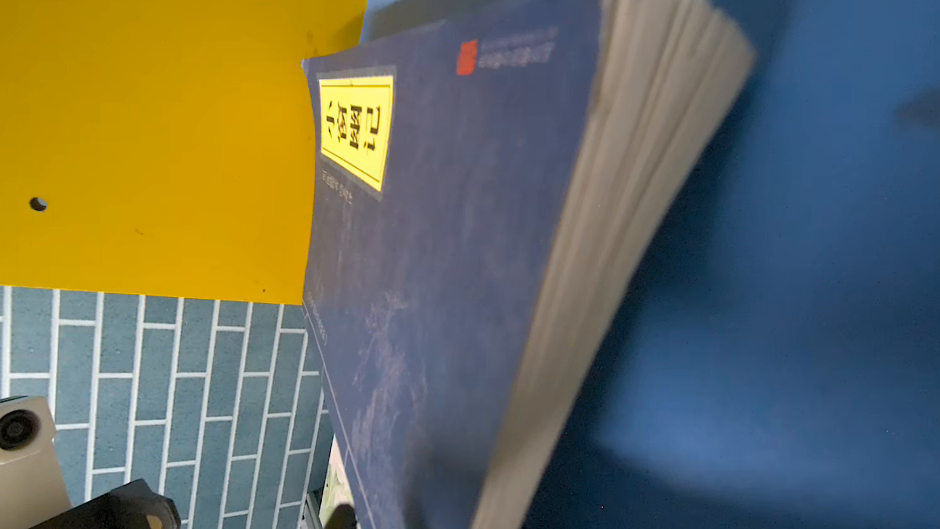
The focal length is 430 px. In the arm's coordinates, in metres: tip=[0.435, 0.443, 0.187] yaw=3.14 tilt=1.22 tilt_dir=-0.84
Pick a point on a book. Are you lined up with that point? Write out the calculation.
Book: at (517, 126)
Going straight down, the gripper lands at: (410, 525)
Gap right in the image ≈ 0.050 m
Gap up in the image ≈ 0.061 m
Image right, in the arm's axes = (cos(yaw), sin(yaw)) = (cos(3.14), sin(3.14)) = (-1.000, 0.002)
Image up, in the arm's axes = (-sin(yaw), cos(yaw)) = (-0.002, -1.000)
Move = gap right × image right + gap up × image up = 0.050 × (-1.000, 0.002) + 0.061 × (-0.002, -1.000) = (-0.050, -0.061) m
New position = tip + move = (0.435, 0.443) + (-0.050, -0.061) = (0.385, 0.382) m
Length of the move = √((-0.050)² + (-0.061)²) = 0.079 m
Lined up (within 0.02 m)? 0.079 ≥ 0.02, so no
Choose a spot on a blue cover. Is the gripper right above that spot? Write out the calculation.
Blue cover: at (428, 256)
Going straight down, the gripper lands at: (410, 525)
Gap right in the image ≈ 0.015 m
Gap up in the image ≈ 0.053 m
Image right, in the arm's axes = (cos(yaw), sin(yaw)) = (cos(3.14), sin(3.14)) = (-1.000, 0.002)
Image up, in the arm's axes = (-sin(yaw), cos(yaw)) = (-0.002, -1.000)
Move = gap right × image right + gap up × image up = 0.015 × (-1.000, 0.002) + 0.053 × (-0.002, -1.000) = (-0.015, -0.053) m
New position = tip + move = (0.435, 0.443) + (-0.015, -0.053) = (0.420, 0.390) m
Length of the move = √((-0.015)² + (-0.053)²) = 0.055 m
Lined up (within 0.02 m)? 0.055 ≥ 0.02, so no
